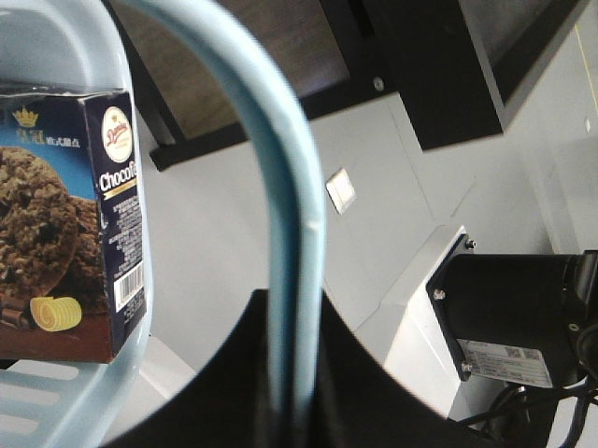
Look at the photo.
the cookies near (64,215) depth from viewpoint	21.5 centimeters
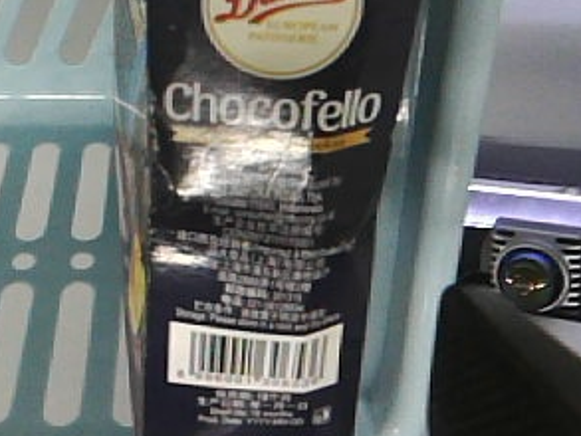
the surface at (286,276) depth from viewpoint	17.4 centimeters
